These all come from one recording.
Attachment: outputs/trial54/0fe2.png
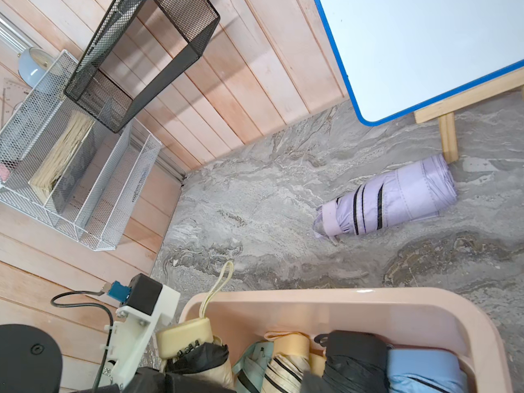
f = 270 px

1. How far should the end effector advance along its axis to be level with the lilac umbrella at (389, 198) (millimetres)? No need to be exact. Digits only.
271
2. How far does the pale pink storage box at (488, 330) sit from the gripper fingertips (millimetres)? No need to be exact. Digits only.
162
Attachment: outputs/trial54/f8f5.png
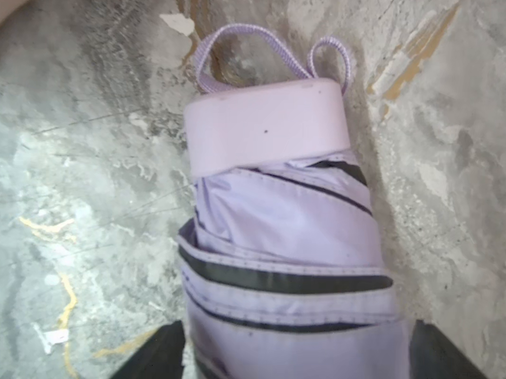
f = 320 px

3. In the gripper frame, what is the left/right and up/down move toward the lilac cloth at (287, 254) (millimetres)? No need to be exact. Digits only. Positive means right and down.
-5, -21
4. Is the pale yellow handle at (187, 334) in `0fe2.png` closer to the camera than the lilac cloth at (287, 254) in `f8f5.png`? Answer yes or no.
no
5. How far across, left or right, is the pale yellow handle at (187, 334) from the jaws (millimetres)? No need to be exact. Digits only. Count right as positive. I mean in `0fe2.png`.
-38
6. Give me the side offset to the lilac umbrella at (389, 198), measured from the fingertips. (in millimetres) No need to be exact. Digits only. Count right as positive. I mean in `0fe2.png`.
203
